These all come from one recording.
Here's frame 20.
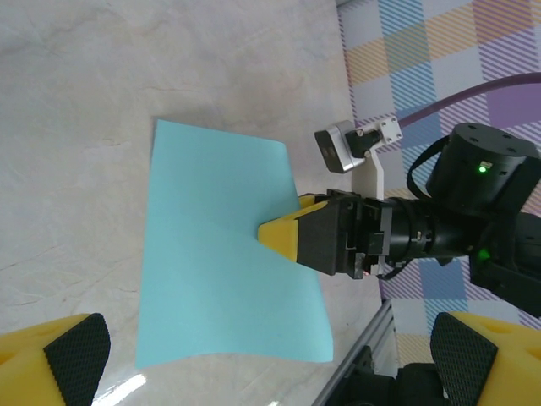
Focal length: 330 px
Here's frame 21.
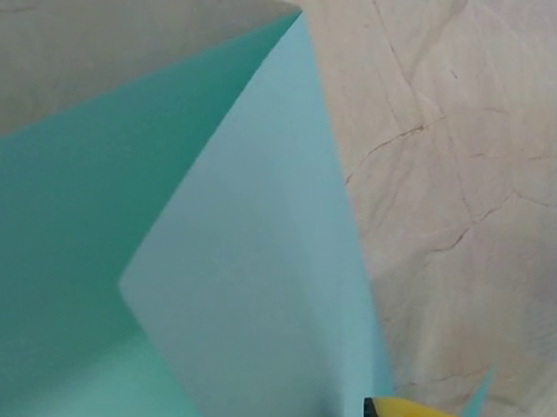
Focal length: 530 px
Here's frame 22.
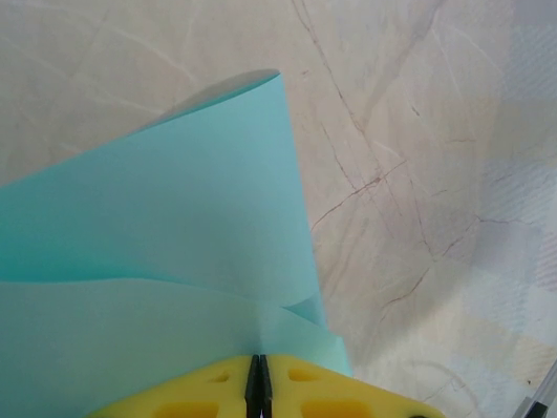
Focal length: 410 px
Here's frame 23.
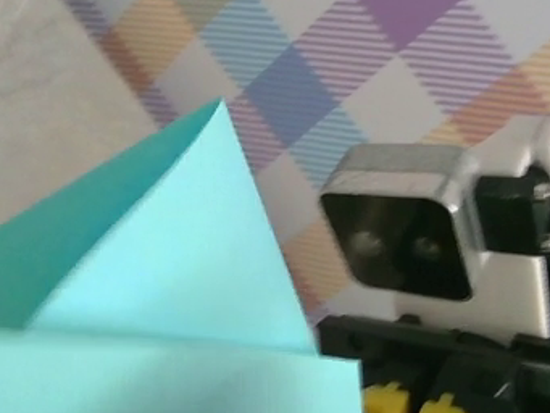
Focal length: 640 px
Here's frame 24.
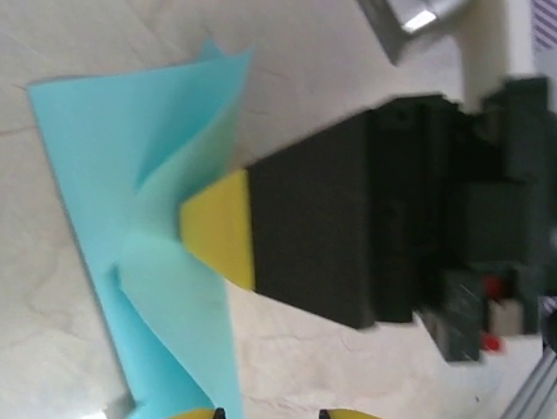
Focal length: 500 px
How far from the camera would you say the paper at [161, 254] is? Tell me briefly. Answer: Maybe 16.2 centimeters.
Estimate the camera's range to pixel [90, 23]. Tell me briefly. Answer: Looks like 14.8 centimeters.
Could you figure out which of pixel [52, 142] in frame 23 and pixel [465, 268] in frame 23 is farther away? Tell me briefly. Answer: My answer is pixel [52, 142] in frame 23.
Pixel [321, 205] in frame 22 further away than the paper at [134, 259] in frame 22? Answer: Yes
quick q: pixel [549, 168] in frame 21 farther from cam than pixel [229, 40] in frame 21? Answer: Yes
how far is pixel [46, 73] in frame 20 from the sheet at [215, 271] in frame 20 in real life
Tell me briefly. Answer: Best guess: 18.4 centimeters.
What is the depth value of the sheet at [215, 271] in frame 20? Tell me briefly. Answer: It's about 27.9 centimeters away.
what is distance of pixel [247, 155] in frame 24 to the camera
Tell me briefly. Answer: Estimated at 19.7 centimeters.
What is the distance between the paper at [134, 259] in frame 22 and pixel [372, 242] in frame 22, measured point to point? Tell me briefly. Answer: 7.2 centimeters or so.
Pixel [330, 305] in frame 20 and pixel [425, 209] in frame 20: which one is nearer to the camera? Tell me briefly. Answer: pixel [425, 209] in frame 20
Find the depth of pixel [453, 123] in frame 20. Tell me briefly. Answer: It's roughly 70.7 centimeters from the lens.
